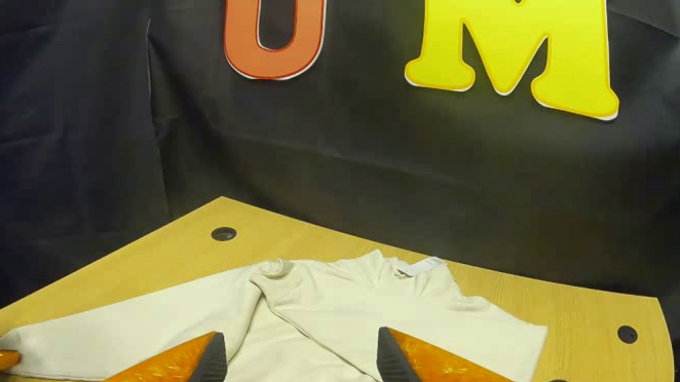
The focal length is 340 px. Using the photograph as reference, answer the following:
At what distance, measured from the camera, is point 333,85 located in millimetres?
602

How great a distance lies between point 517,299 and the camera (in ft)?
1.666

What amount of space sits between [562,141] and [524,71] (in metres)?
0.139

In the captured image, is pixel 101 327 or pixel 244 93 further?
pixel 244 93

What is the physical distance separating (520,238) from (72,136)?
1.127m

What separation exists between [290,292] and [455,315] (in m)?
0.272

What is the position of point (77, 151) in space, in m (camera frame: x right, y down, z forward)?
(-0.740, -0.129, 0.713)

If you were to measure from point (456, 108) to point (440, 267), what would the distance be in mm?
326

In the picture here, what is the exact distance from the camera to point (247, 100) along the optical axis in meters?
0.712

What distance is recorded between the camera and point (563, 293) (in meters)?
0.509

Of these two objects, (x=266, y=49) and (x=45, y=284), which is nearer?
(x=266, y=49)

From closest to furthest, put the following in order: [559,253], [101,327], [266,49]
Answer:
1. [101,327]
2. [559,253]
3. [266,49]

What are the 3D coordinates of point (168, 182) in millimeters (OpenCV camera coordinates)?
(-545, -31, 953)

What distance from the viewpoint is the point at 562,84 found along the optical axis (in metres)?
0.406

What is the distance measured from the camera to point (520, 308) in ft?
1.592

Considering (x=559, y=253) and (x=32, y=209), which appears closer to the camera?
(x=559, y=253)

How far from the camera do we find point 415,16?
47.7 centimetres

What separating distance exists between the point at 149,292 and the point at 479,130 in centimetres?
63.8

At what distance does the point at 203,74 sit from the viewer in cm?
73.8

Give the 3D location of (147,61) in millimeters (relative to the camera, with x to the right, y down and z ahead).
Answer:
(-541, -429, 759)

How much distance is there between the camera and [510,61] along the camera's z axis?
1.424 feet

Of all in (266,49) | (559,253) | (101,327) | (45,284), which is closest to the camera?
(101,327)

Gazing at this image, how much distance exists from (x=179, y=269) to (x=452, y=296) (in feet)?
1.629
